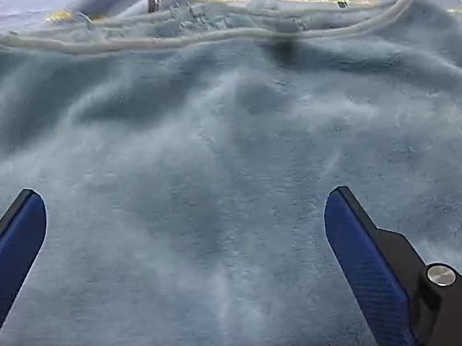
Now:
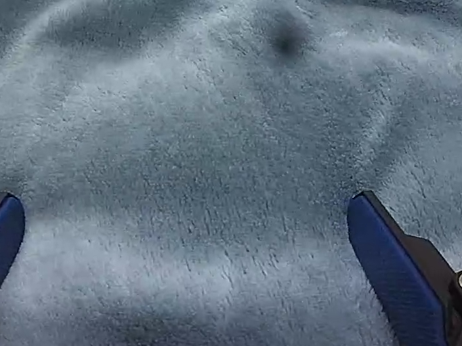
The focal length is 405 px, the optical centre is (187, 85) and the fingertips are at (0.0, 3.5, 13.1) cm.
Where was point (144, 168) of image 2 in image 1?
[169, 208]
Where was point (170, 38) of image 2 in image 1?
[180, 111]
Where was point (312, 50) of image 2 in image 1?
[284, 113]
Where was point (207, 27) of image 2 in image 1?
[205, 101]
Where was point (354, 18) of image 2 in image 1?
[320, 81]
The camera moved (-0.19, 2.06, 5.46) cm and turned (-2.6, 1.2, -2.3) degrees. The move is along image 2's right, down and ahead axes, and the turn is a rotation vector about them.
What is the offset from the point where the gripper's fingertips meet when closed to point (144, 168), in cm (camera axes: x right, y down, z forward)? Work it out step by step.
Same point in image 1: (169, 208)
Lens distortion: too large to triangulate
Depth by eye: about 10.7 cm
Right of the camera = (x - centre x) * depth / focal length = (144 - 187) * 10.7 / 405 = -1.1 cm
Down from the camera = (y - centre y) * depth / focal length = (168 - 85) * 10.7 / 405 = 2.2 cm
From the fingertips = (right, down, depth) - fingertips = (-1.1, 2.2, 10.7) - (0.0, 3.5, 13.1) = (-1.1, -1.3, -2.4) cm
Between the fingers? no
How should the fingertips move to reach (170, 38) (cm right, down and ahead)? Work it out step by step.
Same point in image 1: (180, 111)
Lens distortion: small
With the camera's turn undone = (180, 111) rotated by (2.6, -1.2, 2.3) degrees = (171, 92)
Disparity in y = 92 - 38 = 54 px
Pixels from centre = 92 - 85 = 7 px
Depth = (focal length * move down - pixels from centre * move ahead) / disparity = (405 * 2.06 - 7 * 5.46) / 54 = (834.3 - 38.22) / 54 = 796.08 / 54 = 14.7 cm
Right of the camera = (x - centre x) * depth / focal length = (170 - 187) * 14.7 / 405 = -0.6 cm
Down from the camera = (y - centre y) * depth / focal length = (38 - 85) * 14.7 / 405 = -1.7 cm
From the fingertips = (right, down, depth) - fingertips = (-0.6, -1.7, 14.7) - (0.0, 3.5, 13.1) = (-0.6, -5.2, 1.6) cm
Between the fingers? no
